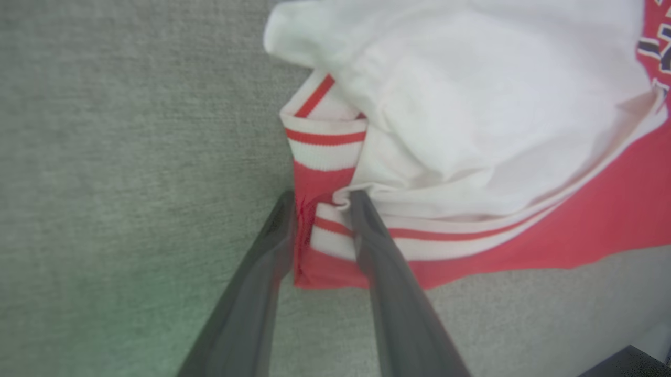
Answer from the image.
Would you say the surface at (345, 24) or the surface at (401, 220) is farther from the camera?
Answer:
surface at (401, 220)
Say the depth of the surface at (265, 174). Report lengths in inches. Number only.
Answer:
3.5
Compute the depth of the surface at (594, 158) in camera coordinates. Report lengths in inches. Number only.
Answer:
5.5
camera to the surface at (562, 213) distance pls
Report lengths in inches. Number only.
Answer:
5.7
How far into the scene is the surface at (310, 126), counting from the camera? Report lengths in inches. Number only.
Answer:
3.5
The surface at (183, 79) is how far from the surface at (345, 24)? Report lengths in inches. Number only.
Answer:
2.2
